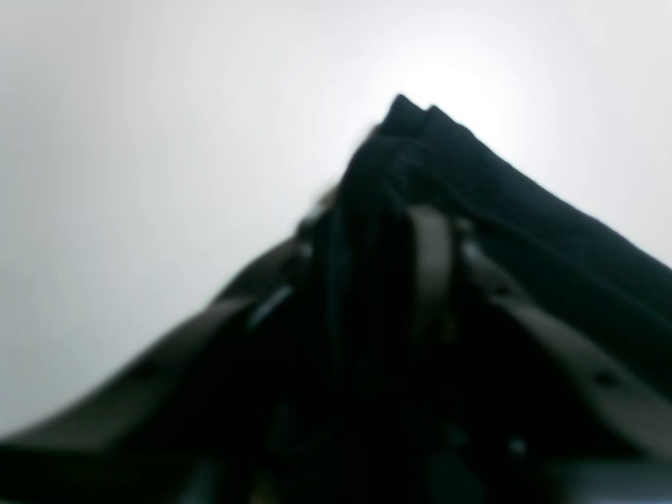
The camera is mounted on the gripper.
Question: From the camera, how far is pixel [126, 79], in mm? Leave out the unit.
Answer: 131

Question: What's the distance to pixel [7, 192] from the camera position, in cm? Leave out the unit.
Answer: 12.9

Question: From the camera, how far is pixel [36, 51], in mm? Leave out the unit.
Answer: 126

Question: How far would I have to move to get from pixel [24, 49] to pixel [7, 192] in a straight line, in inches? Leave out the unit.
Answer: 1.8

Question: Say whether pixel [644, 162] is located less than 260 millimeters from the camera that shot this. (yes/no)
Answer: yes

